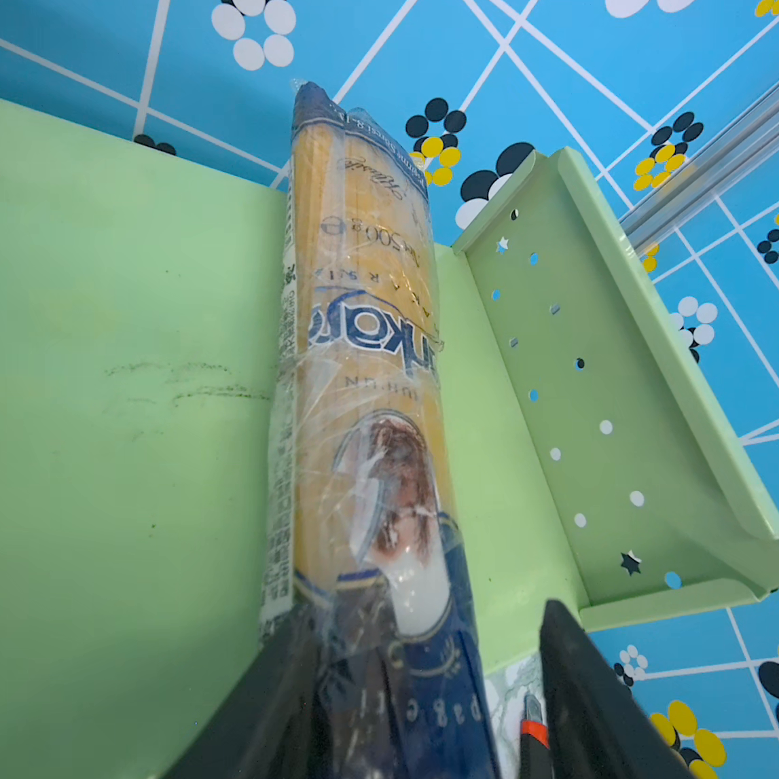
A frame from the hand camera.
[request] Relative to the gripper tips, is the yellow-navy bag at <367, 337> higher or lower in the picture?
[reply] Higher.
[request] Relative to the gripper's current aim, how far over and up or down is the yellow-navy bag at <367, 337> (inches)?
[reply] Left 0.6 inches, up 1.4 inches.
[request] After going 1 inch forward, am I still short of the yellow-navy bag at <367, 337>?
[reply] Yes.
